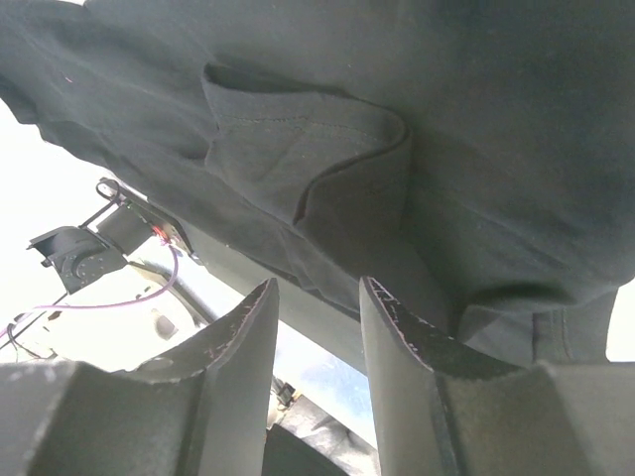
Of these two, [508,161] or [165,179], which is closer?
[508,161]

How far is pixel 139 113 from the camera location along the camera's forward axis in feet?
1.040

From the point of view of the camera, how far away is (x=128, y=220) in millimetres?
547

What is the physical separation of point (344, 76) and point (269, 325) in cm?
10.5

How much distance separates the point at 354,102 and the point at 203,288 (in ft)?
2.026

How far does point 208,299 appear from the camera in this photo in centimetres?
76.5

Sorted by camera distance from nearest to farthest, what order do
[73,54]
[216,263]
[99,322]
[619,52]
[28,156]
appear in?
[619,52] < [73,54] < [216,263] < [28,156] < [99,322]

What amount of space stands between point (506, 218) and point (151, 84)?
230 mm

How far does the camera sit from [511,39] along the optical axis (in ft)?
0.356

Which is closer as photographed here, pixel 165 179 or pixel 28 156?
pixel 165 179

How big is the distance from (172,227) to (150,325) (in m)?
0.612

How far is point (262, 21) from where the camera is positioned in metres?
0.169

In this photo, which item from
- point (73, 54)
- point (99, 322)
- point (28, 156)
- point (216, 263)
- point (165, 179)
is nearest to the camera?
point (73, 54)

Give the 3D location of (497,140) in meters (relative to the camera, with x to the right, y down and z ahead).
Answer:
(0.060, -0.035, 0.129)

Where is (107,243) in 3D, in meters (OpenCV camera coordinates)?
(-0.288, 0.000, 0.525)

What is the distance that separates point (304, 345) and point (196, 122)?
355mm

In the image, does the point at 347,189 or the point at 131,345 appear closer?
the point at 347,189

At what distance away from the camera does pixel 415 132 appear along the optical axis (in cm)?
15.4

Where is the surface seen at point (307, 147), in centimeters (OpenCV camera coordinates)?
(-0.6, -4.7, 19.0)

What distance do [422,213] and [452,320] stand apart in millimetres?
67

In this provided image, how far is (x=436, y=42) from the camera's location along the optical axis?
0.407 feet

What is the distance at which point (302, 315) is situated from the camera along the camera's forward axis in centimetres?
43.5

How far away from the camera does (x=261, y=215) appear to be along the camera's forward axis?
30.0 cm
